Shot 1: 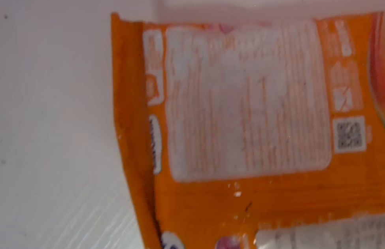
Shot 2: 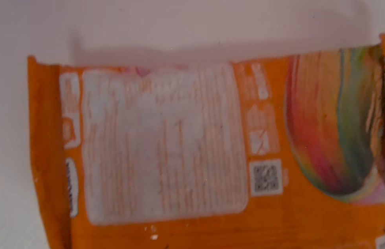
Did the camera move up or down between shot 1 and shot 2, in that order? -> up
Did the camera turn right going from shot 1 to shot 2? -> yes
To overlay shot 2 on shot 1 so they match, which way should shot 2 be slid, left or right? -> right
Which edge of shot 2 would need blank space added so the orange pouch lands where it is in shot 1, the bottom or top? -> bottom
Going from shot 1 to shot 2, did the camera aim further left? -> no
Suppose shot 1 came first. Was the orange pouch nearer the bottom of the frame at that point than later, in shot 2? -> no
